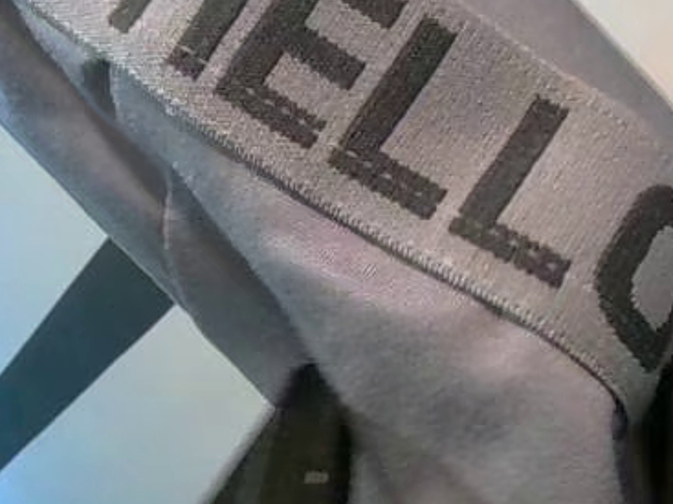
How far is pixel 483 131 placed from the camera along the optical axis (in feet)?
0.300

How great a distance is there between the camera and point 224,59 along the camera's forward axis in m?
0.097

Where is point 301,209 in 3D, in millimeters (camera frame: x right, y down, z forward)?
(-4, -5, 96)

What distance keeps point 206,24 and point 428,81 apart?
0.029 m

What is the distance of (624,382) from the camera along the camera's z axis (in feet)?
0.282

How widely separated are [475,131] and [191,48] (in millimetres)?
38

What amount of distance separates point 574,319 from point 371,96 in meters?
0.037

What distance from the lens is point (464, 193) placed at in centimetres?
9.1

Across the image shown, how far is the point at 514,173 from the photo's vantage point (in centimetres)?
9.0

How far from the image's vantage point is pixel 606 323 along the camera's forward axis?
0.087m

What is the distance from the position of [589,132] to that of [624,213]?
0.011 metres

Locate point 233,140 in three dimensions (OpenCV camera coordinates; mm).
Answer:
(-13, -14, 96)

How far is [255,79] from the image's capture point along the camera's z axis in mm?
96

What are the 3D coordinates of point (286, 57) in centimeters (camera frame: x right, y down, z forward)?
(-0.6, -2.4, 9.5)

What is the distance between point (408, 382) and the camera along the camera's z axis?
92 millimetres

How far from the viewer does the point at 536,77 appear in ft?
0.297
